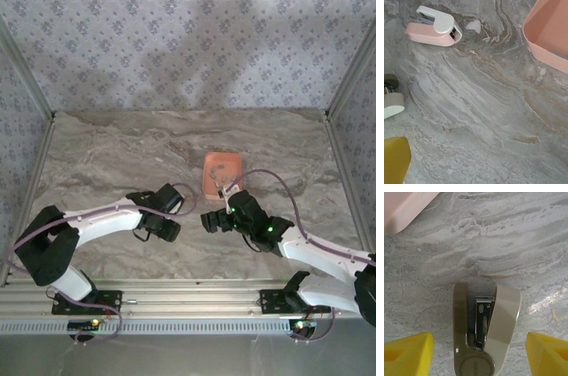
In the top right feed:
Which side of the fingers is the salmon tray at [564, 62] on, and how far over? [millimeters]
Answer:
52 right
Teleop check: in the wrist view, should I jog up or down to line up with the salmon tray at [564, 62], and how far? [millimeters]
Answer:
4 up
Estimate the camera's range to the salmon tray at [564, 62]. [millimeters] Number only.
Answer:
173
